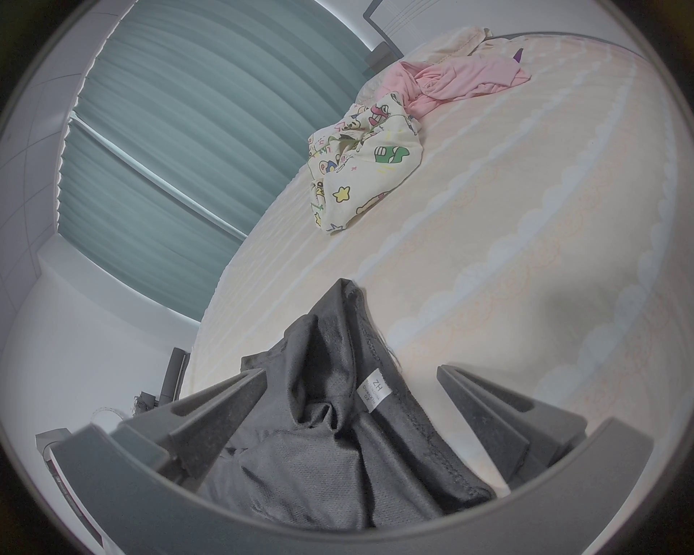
Question: Which one is more in the foreground, the point at x=406, y=341 or the point at x=511, y=317?
a: the point at x=511, y=317
b: the point at x=406, y=341
Answer: a

Question: Which of the two, the point at x=340, y=291 or the point at x=425, y=272, is further from the camera?
a: the point at x=425, y=272
b: the point at x=340, y=291
Answer: b

Question: Tell me how far it is between the point at x=397, y=252 and the point at x=340, y=291.
a: 8.9 cm
b: 6.1 cm
c: 4.2 cm
Answer: b

Question: How far into the scene is the point at x=358, y=248, counting from the camera?
a: 33.8 cm
b: 20.4 cm
Answer: b

Question: does the point at x=203, y=158 exceed 60 cm in distance from the camera
a: Yes
b: No
Answer: a

Question: distance the point at x=425, y=272 and the point at x=358, y=248
a: 9.0 cm
b: 3.2 cm
c: 5.4 cm
Answer: a

